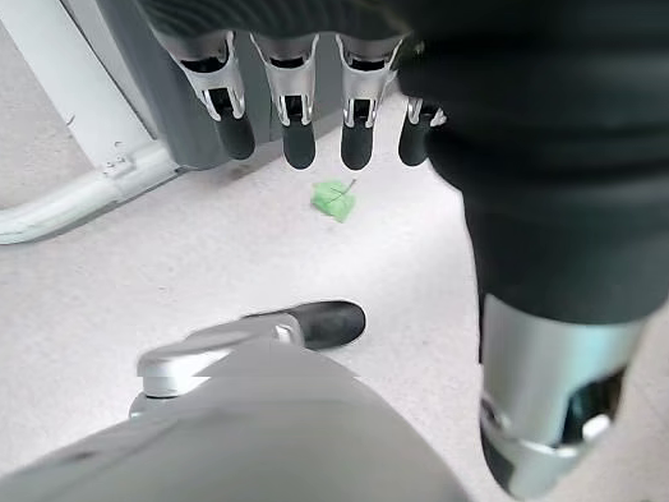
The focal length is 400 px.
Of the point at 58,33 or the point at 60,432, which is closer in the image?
the point at 60,432

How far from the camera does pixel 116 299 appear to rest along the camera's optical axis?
59.1 cm

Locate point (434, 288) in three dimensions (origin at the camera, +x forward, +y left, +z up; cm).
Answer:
(64.0, -16.4, -6.1)

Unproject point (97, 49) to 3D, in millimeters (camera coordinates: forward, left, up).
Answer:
(702, 385, 326)

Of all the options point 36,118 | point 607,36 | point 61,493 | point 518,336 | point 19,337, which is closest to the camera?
point 607,36

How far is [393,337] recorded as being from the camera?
0.609 meters

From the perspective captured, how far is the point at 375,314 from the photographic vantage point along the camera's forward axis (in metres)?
0.618

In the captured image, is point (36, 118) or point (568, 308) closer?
point (568, 308)

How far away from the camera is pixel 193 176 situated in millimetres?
665

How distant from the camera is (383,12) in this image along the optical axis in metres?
0.069

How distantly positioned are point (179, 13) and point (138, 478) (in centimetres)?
16.4

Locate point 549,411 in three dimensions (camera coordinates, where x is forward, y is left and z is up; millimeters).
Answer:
(71, -40, -30)

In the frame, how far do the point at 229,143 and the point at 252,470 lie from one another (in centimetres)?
14.1

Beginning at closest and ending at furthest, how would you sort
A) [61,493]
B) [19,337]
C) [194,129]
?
[61,493], [194,129], [19,337]

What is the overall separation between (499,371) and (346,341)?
519 millimetres

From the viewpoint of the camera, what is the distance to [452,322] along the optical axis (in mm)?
625

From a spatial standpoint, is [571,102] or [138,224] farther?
[138,224]

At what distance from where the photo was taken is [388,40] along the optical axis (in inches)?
3.97

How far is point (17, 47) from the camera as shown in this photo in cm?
69.2

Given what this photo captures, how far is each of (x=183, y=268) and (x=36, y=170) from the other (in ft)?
0.871

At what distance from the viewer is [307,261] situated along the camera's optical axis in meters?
0.635

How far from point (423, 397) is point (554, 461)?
0.547 metres

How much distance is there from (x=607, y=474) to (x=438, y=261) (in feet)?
1.369
